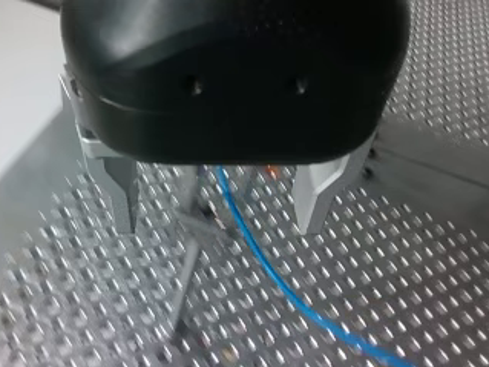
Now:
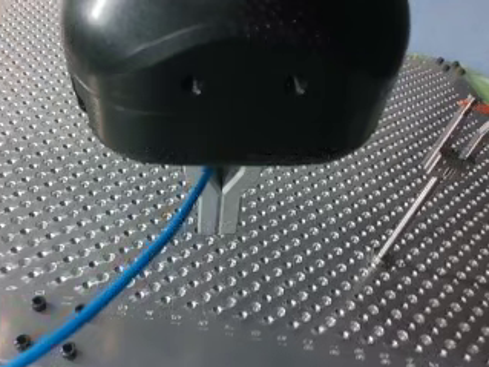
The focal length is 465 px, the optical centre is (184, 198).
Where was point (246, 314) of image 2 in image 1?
[486, 143]
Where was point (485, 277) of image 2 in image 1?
out of view
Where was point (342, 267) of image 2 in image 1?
out of view
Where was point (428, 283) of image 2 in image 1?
out of view
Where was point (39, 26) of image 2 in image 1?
out of view
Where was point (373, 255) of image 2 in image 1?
out of view
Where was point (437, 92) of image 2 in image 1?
out of view
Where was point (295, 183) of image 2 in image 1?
out of view
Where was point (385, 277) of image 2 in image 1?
out of view
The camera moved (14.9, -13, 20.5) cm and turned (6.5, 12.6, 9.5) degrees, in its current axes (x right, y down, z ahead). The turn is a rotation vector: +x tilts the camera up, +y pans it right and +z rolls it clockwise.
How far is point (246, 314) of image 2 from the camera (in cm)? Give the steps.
In image 1: (486, 143)
Lens distortion: small
With the camera's turn undone = (486, 143) rotated by (-6.5, -12.6, -9.5) degrees = (348, 163)
Shift in y = 163 - 314 = -151 px
Pixels from centre = 163 - 198 = -35 px
Depth = (focal length × move down - pixels from centre × move ahead) / shift = (465 × (-13) - (-35) × 20.5) / (-151) = (-6045 - (-717.5)) / (-151) = -5327.5 / (-151) = 35.3 cm
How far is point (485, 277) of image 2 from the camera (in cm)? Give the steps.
In image 1: out of view, so can't triangulate
Depth ≈ 44.0 cm
